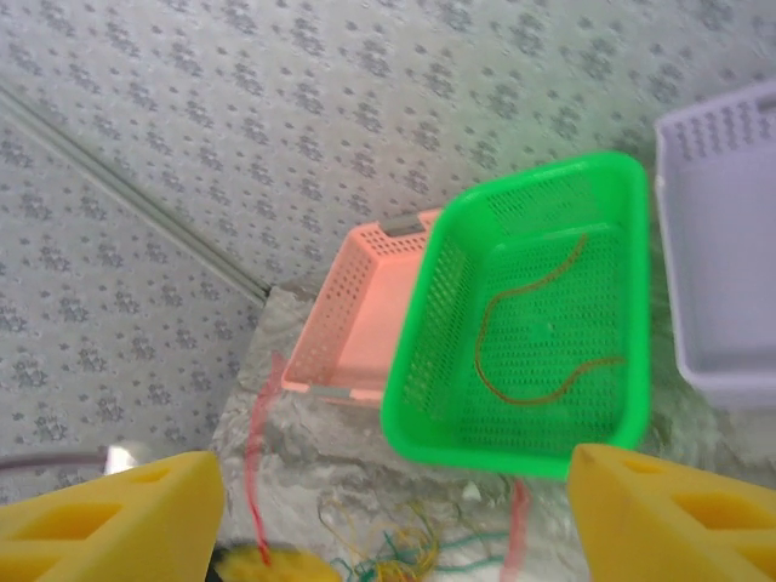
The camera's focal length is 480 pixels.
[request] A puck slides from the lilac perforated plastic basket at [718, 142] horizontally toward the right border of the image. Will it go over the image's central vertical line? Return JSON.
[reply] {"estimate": "no"}
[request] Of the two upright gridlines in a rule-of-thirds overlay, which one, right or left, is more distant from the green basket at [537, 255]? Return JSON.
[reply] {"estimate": "left"}
